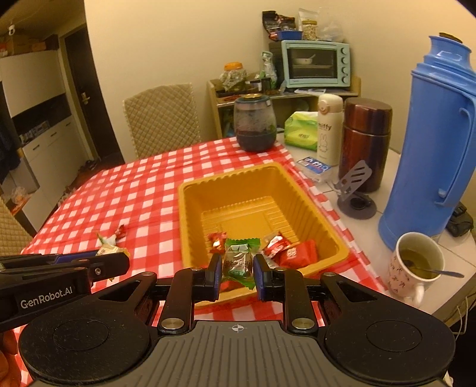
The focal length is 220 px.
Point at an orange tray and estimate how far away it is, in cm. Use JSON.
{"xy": [258, 200], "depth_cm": 47.0}
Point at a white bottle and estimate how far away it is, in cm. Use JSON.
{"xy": [329, 105], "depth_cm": 45.1}
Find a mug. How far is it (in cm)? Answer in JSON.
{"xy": [405, 284], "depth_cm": 22.0}
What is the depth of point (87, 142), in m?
2.622
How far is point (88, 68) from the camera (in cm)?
211.9
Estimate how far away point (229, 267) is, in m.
0.136
